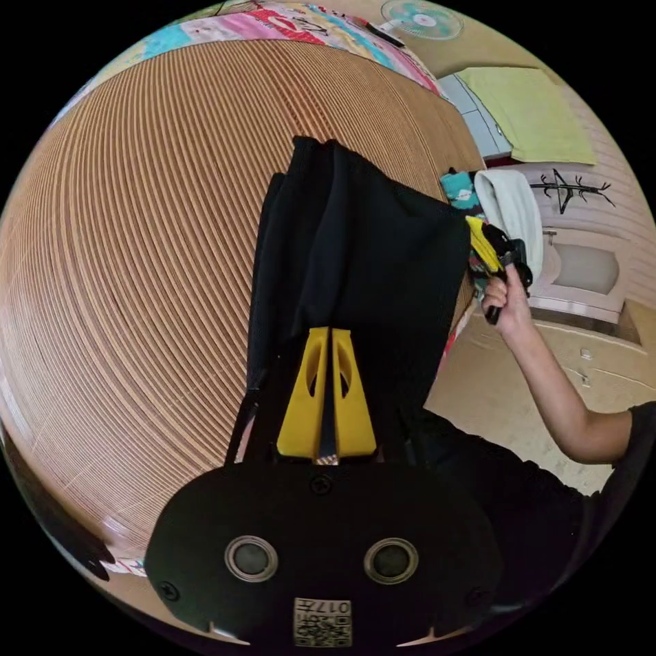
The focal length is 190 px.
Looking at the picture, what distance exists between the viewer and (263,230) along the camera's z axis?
0.129 meters

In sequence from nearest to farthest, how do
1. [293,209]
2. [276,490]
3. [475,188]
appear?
1. [276,490]
2. [293,209]
3. [475,188]

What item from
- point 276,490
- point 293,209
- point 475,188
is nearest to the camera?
point 276,490

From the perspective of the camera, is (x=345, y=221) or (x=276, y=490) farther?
(x=345, y=221)

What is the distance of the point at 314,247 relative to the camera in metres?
0.142

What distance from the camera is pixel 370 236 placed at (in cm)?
17.2

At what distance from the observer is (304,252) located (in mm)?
141

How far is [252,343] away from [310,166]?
151 mm

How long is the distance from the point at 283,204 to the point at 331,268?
2.38 inches

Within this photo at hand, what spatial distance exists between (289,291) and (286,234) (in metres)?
0.043

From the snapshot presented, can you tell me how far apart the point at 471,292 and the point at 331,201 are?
430 millimetres

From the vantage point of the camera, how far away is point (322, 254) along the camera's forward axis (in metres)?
0.142

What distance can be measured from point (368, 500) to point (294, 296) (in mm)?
132

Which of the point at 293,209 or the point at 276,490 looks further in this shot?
the point at 293,209

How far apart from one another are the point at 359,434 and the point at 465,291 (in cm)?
44.4

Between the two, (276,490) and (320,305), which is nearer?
(276,490)

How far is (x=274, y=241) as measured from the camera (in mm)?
127

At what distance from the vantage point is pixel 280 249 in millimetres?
130

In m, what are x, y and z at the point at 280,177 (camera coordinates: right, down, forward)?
(-0.038, -0.123, 0.128)

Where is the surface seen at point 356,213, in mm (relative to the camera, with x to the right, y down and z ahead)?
(26, -105, 160)

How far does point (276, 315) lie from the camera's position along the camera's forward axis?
5.44 inches

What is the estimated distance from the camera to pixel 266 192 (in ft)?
0.441

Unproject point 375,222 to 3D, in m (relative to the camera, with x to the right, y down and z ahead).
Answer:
(0.047, -0.104, 0.172)
